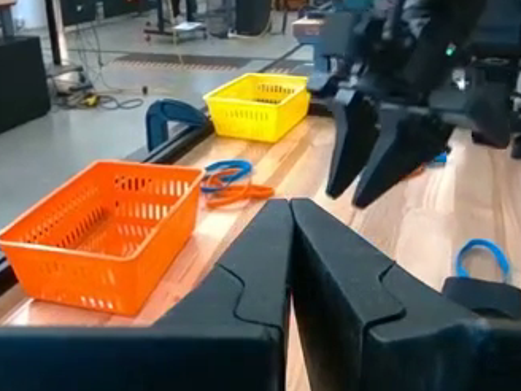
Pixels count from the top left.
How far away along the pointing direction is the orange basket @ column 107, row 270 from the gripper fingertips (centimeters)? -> 20.1
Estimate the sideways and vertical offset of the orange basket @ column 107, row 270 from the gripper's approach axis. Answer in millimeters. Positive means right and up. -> (-106, -152)
